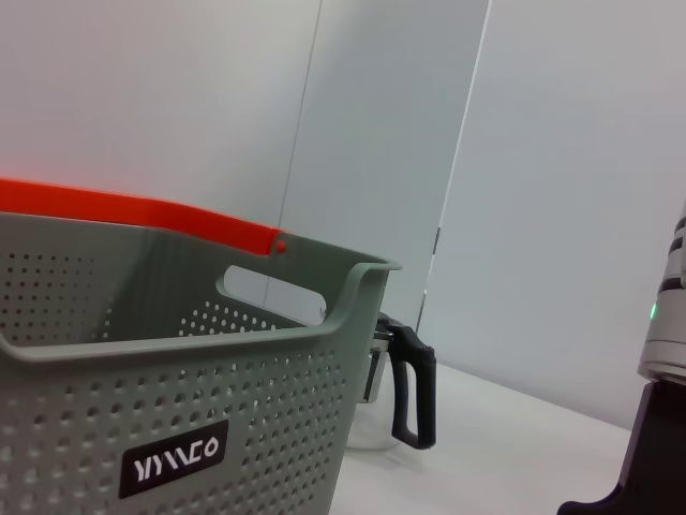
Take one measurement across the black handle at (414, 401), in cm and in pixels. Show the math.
Real size ≈ 10.8 cm
Edge pixels: (406, 327), (420, 448)
Size in pixels = √((420 − 406)² + (448 − 327)²) = 122 px
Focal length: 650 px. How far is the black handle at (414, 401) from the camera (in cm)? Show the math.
Distance from the camera = focal length × real size ÷ size in pixels = 650 × 10.8 ÷ 122 = 57.5 cm
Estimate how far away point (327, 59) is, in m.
0.700
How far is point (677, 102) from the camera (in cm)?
83.8
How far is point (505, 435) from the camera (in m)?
0.741
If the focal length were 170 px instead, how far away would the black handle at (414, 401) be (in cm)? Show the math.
Distance from the camera = focal length × real size ÷ size in pixels = 170 × 10.8 ÷ 122 = 15.0 cm
